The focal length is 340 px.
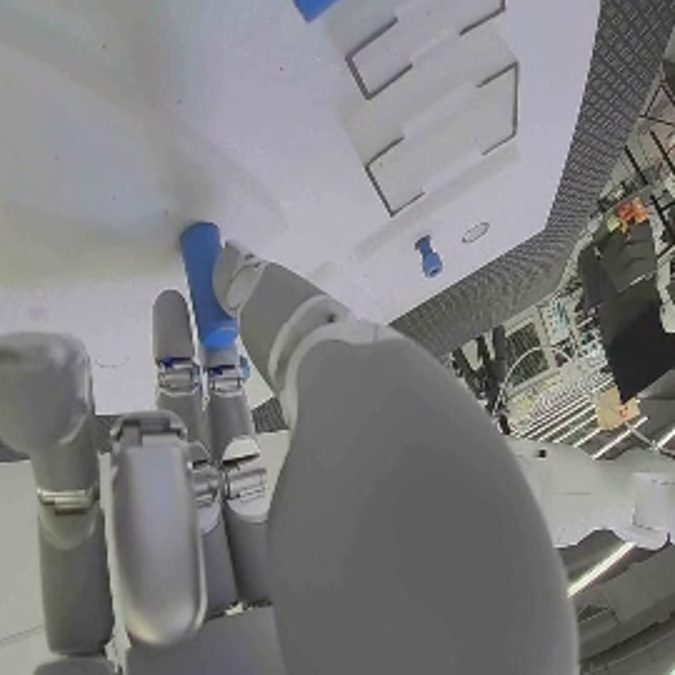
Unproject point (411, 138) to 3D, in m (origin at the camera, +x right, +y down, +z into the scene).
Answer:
(0.030, -0.064, 0.127)

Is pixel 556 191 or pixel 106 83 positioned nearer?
pixel 106 83

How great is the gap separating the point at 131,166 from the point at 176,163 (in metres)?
0.02

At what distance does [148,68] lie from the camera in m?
0.07

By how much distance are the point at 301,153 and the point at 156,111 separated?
5.7cm

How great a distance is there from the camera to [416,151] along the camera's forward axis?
0.435 feet

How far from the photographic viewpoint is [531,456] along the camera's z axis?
35.5 centimetres

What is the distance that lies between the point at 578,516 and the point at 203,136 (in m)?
0.48

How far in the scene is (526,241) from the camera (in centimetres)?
31.3

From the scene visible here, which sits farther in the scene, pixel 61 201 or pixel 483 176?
pixel 483 176

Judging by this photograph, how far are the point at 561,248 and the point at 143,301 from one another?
0.46 m

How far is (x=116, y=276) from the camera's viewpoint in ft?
0.43

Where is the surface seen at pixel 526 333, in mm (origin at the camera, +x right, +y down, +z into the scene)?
(1307, -55, 2161)

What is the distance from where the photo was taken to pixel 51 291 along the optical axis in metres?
0.11

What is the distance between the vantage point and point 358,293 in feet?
0.84

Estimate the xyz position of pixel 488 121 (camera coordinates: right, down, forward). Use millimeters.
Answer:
(64, -74, 128)

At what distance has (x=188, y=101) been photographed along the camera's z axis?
3.54 inches

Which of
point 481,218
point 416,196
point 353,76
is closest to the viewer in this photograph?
point 353,76

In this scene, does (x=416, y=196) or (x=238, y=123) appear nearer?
(x=238, y=123)

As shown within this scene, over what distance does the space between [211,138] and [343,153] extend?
0.06 metres

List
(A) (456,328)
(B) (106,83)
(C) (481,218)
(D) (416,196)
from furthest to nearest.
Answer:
1. (A) (456,328)
2. (C) (481,218)
3. (D) (416,196)
4. (B) (106,83)

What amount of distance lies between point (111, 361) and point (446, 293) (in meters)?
0.32

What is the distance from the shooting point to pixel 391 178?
5.44 inches
